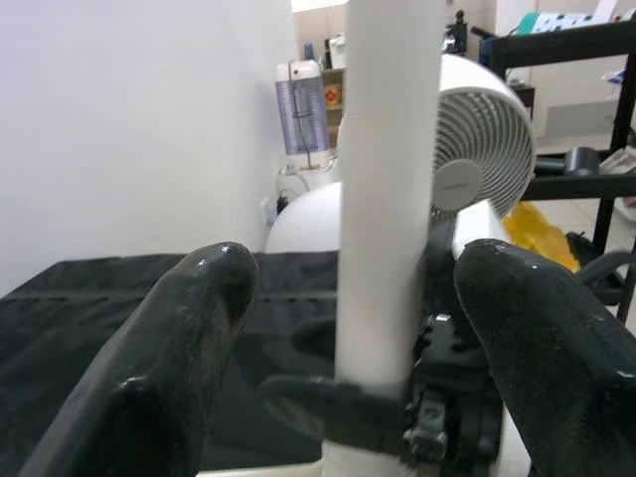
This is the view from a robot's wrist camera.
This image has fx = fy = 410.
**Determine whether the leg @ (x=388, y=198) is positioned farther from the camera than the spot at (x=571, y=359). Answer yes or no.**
Yes

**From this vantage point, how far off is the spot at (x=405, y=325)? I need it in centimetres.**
15.4 cm

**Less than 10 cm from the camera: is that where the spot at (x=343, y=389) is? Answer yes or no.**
No

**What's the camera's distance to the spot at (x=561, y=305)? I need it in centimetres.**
6.7 cm

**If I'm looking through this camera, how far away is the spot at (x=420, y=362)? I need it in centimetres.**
15.1 cm

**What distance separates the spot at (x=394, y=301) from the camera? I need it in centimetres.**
15.0 cm

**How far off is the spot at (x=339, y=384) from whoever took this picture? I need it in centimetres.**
16.0 cm

